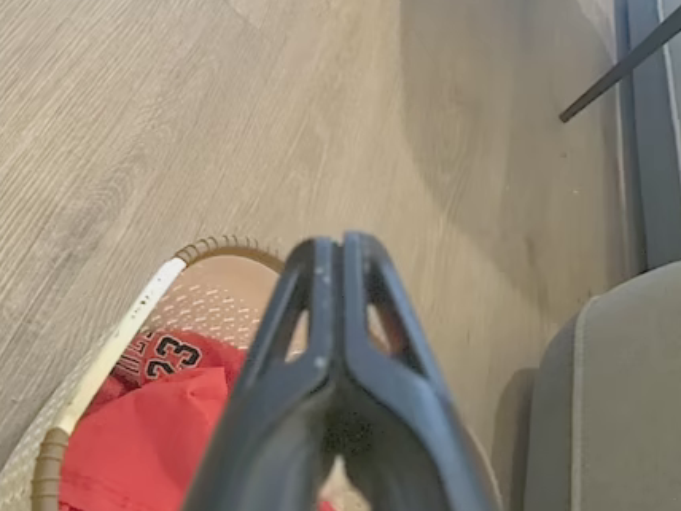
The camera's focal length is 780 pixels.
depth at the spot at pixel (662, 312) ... 27.7 inches
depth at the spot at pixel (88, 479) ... 18.2 inches
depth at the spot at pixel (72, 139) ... 23.8 inches
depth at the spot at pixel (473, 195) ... 37.2 inches
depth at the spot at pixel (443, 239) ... 34.4 inches
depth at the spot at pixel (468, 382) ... 31.8 inches
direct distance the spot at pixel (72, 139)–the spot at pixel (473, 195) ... 19.9 inches
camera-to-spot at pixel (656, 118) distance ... 51.0 inches
